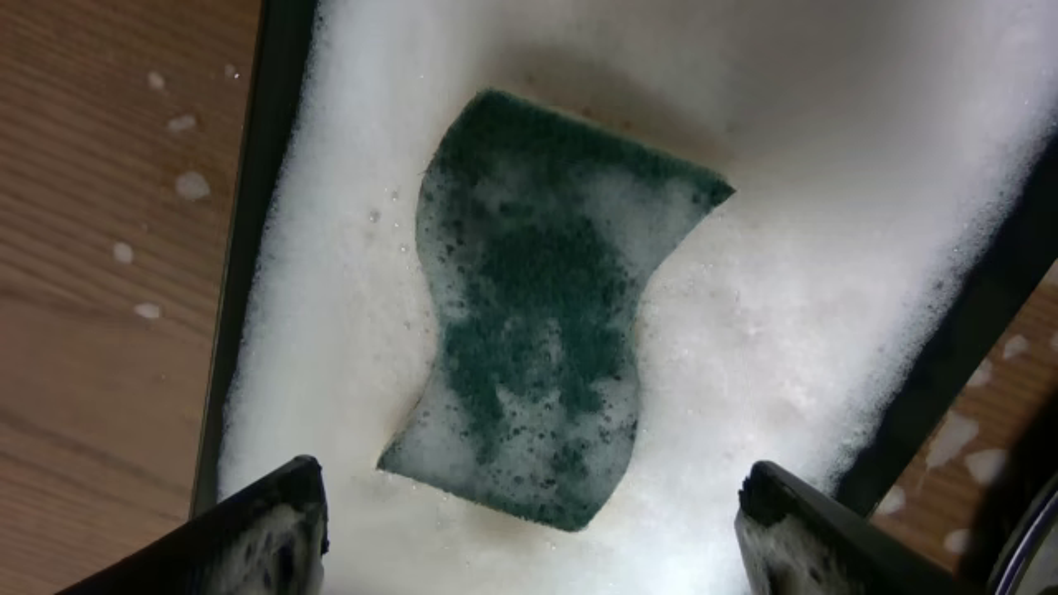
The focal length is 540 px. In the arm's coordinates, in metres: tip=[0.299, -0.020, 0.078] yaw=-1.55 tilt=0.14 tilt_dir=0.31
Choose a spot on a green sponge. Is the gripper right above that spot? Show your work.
Green sponge: pixel (538, 323)
Going straight down, the gripper lands at: (539, 344)
Error right in the picture ≈ -0.001 m
Error up in the picture ≈ 0.006 m
Picture right, in the arm's axes = (cos(yaw), sin(yaw)) = (cos(-1.55), sin(-1.55)) = (0.021, -1.000)
Picture up, in the arm's axes = (-sin(yaw), cos(yaw)) = (1.000, 0.021)
Move = error right × picture right + error up × picture up = -0.001 × (0.021, -1.000) + 0.006 × (1.000, 0.021) = (0.006, 0.001) m
New position = tip + move = (0.299, -0.020) + (0.006, 0.001) = (0.305, -0.019) m
Length of the move = √(0.006² + 0.001²) = 0.006 m
Lined up (within 0.02 m)? 0.006 < 0.02, so yes
